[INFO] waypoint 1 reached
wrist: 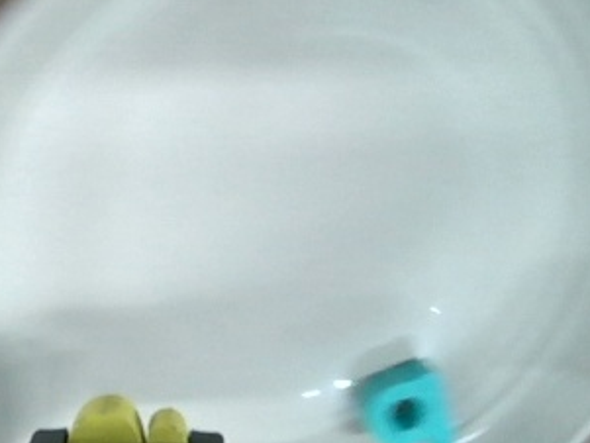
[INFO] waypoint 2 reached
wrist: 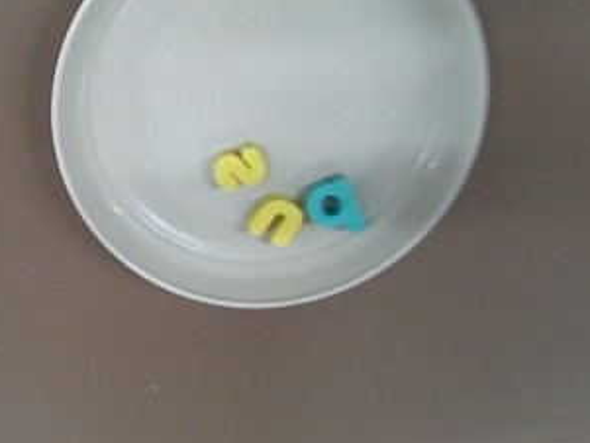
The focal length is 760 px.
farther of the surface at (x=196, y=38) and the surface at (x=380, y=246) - The surface at (x=380, y=246).
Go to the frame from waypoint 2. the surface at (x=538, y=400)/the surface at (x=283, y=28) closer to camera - The surface at (x=283, y=28).
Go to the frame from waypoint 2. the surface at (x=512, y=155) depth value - 405 millimeters.
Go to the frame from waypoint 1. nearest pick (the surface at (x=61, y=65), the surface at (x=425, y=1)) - The surface at (x=61, y=65).
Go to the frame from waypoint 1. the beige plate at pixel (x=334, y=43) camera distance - 178 millimeters.
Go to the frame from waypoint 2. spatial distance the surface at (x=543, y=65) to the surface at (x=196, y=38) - 170 millimeters.
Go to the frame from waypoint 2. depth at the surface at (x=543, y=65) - 386 millimeters.
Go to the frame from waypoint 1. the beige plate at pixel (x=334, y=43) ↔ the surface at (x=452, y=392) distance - 116 millimeters.
